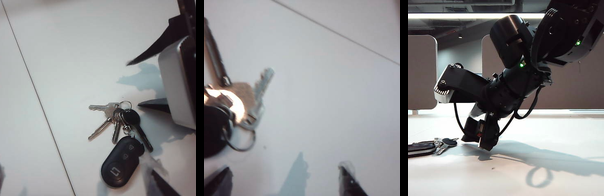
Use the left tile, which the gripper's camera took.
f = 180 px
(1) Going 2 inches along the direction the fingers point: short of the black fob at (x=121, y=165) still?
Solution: Yes
